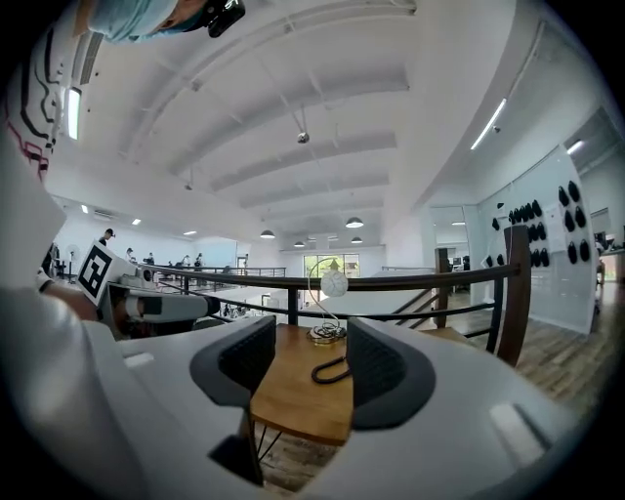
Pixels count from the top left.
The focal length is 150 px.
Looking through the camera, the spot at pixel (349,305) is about 2.3 metres away.
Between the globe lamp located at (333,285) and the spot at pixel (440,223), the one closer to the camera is the globe lamp located at (333,285).
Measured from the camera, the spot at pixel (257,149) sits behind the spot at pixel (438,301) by 1.5 metres.
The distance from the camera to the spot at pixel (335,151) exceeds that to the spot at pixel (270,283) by 2.4 metres.
